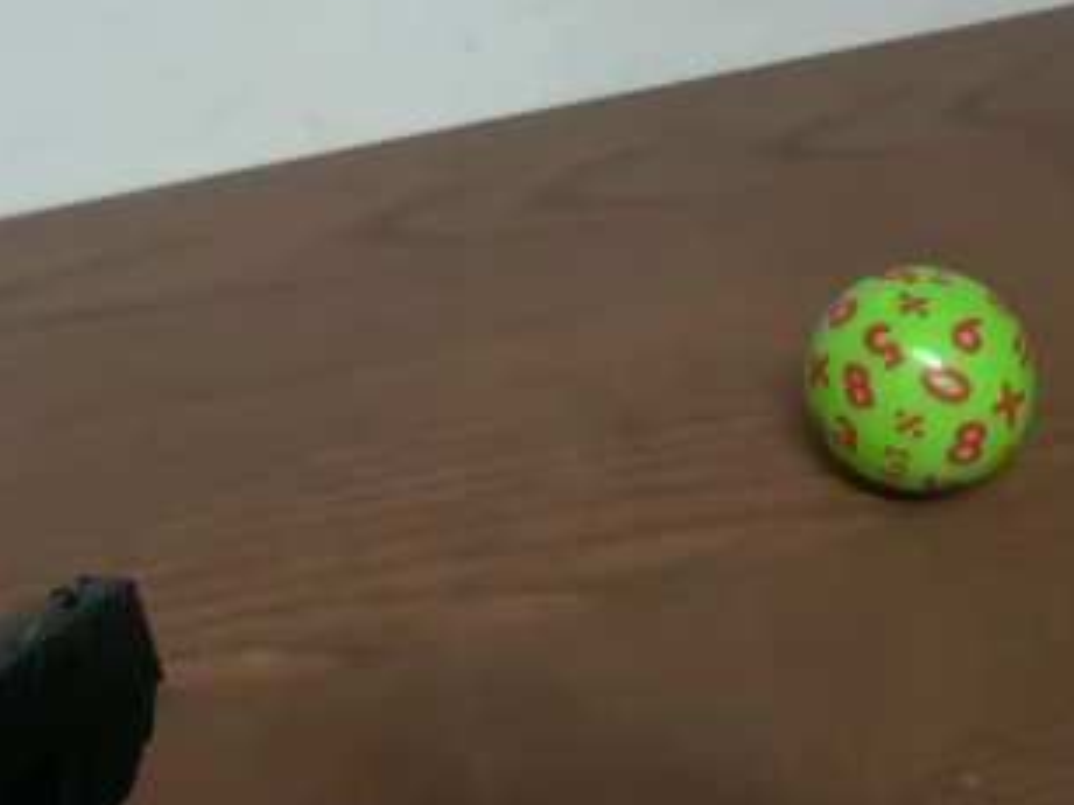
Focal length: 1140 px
Q1. Is the width of the green numbered ball @ (921, 383) above 1 in? (Y/N)
A1. Y

Q2. How far is the green numbered ball @ (921, 383) from where the picture was taken in inches? A rough figure will do. Leave out the unit.
A2. 12

